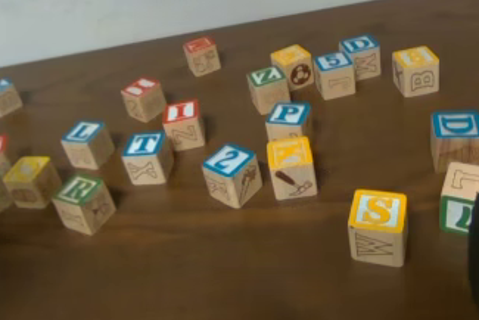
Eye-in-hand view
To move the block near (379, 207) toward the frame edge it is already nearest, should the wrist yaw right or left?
Left.

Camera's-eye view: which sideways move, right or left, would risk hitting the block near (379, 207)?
Right.

